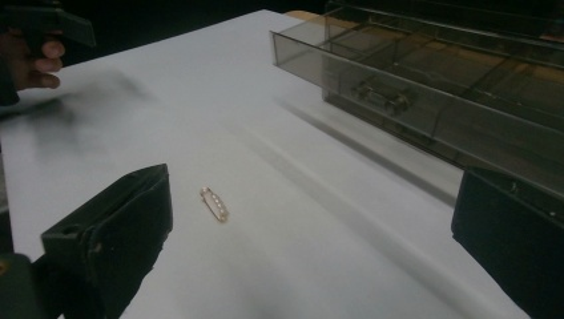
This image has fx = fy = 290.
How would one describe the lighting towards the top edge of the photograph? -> Dim and shadowy
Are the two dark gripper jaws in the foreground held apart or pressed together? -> The two jaws are held apart.
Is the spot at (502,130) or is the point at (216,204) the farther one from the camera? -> the point at (216,204)
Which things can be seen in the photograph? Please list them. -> Dark gripper jaws, a small metallic pin-like object, a translucent compartmented container, a white surface, and part of a hand
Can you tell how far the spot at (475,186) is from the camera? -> approximately 7.7 cm
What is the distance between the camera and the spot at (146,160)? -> approximately 28.0 cm
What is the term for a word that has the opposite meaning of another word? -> An antonym
